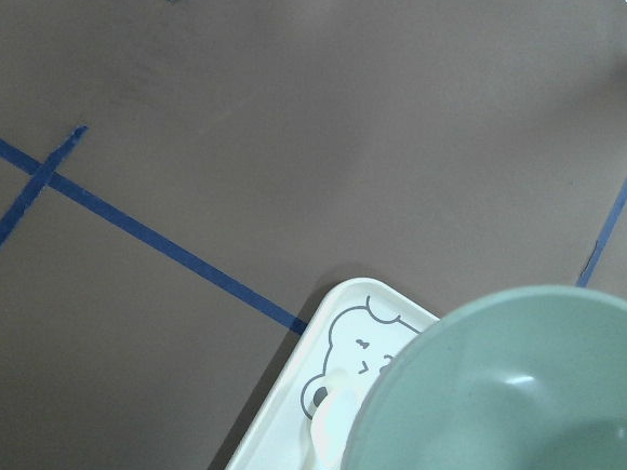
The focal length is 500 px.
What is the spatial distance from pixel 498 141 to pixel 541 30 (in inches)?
4.25

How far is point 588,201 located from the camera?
1.452 ft

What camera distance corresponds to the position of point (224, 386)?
347 millimetres

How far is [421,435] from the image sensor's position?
0.19 metres

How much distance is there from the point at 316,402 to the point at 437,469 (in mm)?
177

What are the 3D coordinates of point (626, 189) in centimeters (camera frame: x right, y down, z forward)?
(28.0, -4.1, 45.5)

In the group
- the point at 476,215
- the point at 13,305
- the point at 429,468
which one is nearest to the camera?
the point at 429,468

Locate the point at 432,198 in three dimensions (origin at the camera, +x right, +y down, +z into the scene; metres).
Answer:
(0.094, -0.029, 0.399)

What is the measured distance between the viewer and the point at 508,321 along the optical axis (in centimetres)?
19.2

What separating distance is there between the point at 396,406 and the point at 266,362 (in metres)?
0.18

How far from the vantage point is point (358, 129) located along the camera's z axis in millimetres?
383

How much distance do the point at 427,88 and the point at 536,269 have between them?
0.578ft

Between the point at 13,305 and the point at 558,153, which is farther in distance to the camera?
the point at 558,153

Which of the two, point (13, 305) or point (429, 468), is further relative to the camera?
point (13, 305)

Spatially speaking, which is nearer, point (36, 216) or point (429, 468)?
point (429, 468)

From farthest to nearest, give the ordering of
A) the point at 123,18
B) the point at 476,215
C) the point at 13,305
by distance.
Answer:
the point at 476,215
the point at 123,18
the point at 13,305

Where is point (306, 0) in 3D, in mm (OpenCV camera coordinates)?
(-5, -175, 375)

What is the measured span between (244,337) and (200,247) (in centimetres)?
7.0

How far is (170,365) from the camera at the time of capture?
0.34 meters

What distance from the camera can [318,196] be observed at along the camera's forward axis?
1.221 ft

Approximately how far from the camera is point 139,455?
0.33m

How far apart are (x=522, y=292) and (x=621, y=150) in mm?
346

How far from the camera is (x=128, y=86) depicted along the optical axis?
0.34 meters
